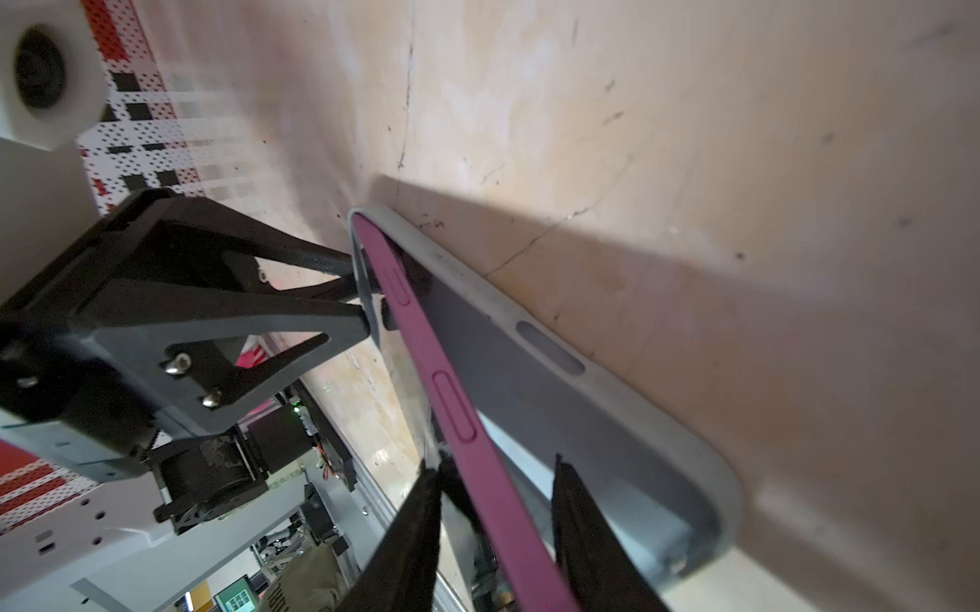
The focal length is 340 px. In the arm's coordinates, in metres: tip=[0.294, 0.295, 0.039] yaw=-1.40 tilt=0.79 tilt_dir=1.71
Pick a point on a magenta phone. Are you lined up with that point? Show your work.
Magenta phone: pixel (450, 402)
Where the gripper would land, going straight down: (554, 434)
Error right in the picture ≈ -0.004 m
Error up in the picture ≈ 0.033 m
Picture right, in the arm's axes = (cos(yaw), sin(yaw)) = (cos(-1.40), sin(-1.40)) = (0.170, -0.985)
Picture up, in the arm's axes = (-sin(yaw), cos(yaw)) = (0.985, 0.170)
Move = error right × picture right + error up × picture up = -0.004 × (0.170, -0.985) + 0.033 × (0.985, 0.170) = (0.032, 0.010) m
Goal = tip + move = (0.294, 0.295) + (0.032, 0.010) = (0.326, 0.305) m
Length of the move = √(0.032² + 0.010²) = 0.034 m
Lined up (within 0.02 m)? 0.034 ≥ 0.02, so no
